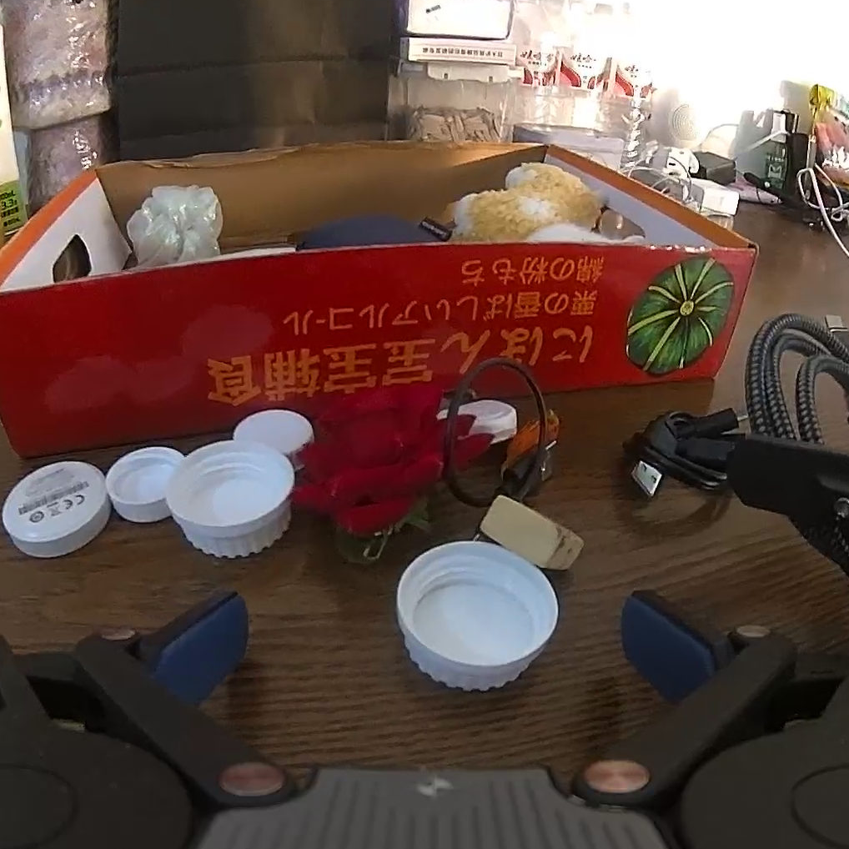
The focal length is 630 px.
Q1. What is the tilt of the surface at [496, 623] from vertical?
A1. 84°.

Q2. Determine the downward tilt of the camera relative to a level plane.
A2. 35°.

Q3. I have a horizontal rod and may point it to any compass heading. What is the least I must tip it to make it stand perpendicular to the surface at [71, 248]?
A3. 13°.

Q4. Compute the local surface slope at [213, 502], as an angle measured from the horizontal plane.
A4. 1°.

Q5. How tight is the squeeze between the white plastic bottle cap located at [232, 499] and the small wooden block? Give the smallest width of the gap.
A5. 57 mm.

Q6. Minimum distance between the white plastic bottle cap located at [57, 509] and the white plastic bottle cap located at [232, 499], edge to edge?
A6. 24 mm.

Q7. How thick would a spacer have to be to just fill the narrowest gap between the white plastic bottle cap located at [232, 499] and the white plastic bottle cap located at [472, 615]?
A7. 43 mm.

